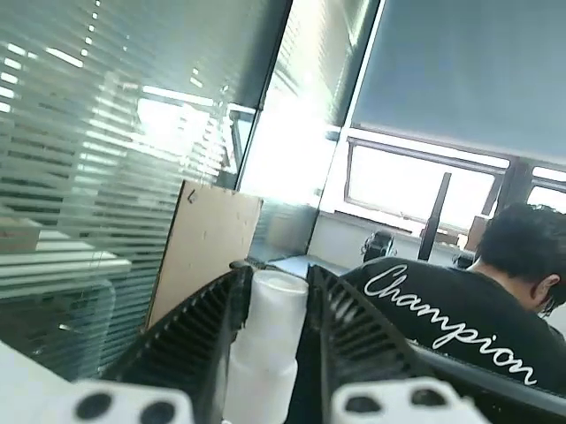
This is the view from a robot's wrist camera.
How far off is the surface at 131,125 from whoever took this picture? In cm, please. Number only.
105.6

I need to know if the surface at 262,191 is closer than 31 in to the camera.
no

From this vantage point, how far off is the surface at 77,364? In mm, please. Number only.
1101

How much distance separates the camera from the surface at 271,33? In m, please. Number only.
1.484

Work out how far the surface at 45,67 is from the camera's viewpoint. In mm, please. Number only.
835

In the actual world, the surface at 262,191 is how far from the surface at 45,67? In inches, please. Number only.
38.6

